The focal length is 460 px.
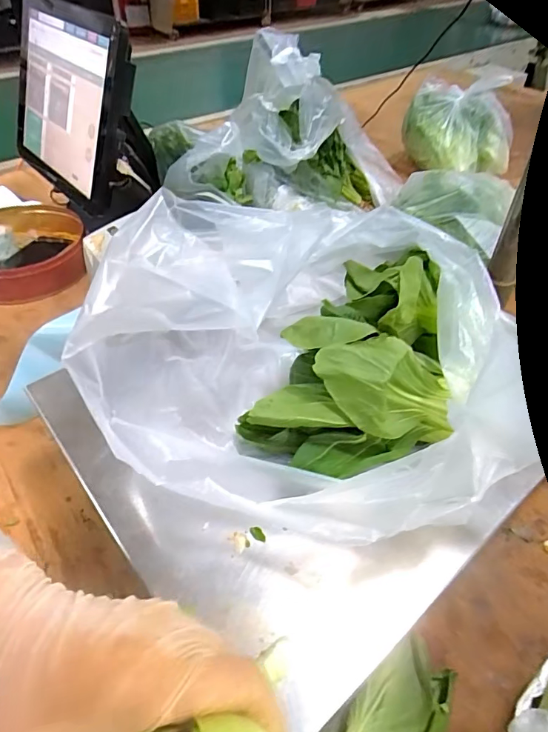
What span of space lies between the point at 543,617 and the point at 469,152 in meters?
0.915

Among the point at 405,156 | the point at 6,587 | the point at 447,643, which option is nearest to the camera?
the point at 6,587

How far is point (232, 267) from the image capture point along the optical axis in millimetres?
433

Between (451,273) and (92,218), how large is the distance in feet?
2.094

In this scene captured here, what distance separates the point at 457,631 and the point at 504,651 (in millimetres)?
43

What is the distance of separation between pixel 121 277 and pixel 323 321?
0.593 feet

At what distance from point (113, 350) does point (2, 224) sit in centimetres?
65.2

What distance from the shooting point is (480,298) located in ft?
1.312

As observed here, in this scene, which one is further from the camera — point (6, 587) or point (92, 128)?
point (92, 128)

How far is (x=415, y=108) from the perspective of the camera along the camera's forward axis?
104.7cm

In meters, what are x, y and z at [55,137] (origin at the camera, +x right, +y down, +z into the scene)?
(-0.415, -0.433, 0.879)

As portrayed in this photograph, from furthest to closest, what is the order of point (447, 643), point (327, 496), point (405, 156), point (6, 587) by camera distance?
point (405, 156) > point (447, 643) > point (327, 496) > point (6, 587)

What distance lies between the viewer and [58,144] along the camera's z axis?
0.876m

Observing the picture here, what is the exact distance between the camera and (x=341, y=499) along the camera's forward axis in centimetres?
31.9

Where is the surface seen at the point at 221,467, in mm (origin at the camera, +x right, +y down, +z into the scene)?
(-41, 78, 360)

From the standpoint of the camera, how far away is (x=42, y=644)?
7.16 inches

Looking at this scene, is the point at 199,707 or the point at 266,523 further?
the point at 266,523

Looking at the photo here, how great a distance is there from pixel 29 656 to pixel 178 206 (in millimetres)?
375

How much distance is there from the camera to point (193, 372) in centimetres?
50.4

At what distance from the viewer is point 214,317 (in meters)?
0.394

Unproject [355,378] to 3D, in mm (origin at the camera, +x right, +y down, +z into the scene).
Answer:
(66, 11, 376)

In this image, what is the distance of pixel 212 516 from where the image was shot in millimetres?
386

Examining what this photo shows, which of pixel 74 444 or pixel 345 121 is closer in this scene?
pixel 74 444
